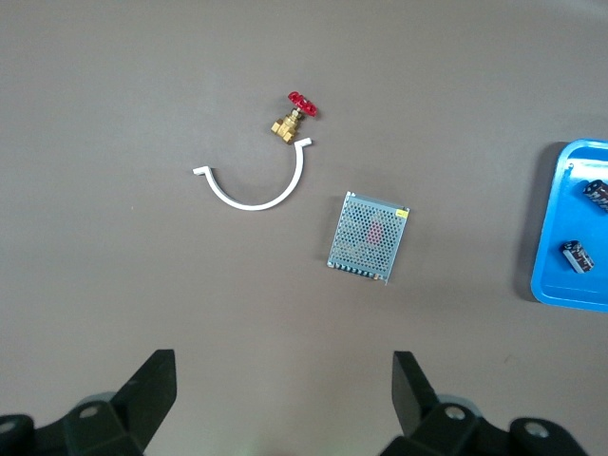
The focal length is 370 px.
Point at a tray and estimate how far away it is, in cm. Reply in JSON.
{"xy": [573, 218], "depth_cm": 59.5}
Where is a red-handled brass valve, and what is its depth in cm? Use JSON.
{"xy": [286, 127], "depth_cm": 58.1}
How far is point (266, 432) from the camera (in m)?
0.684
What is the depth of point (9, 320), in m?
0.681
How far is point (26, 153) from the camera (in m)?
0.635
